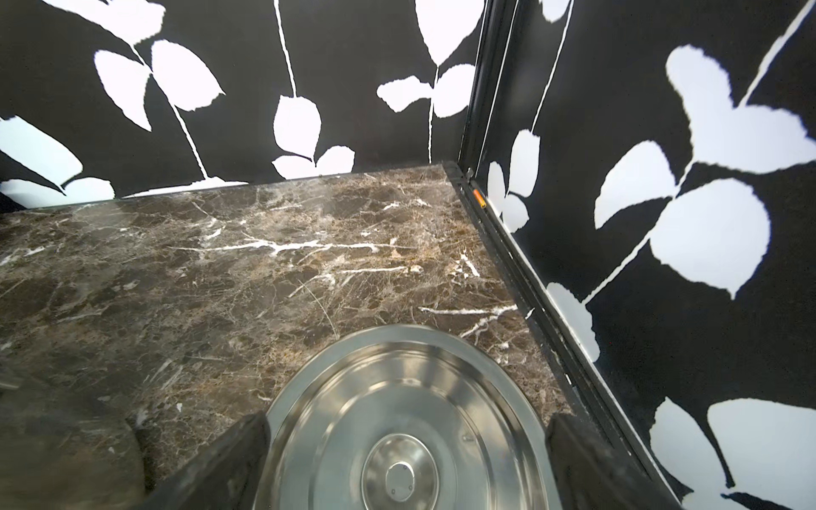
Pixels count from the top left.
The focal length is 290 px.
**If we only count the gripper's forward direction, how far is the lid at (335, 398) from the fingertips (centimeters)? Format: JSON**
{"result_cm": 12.5}

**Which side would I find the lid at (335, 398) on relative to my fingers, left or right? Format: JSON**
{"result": "left"}

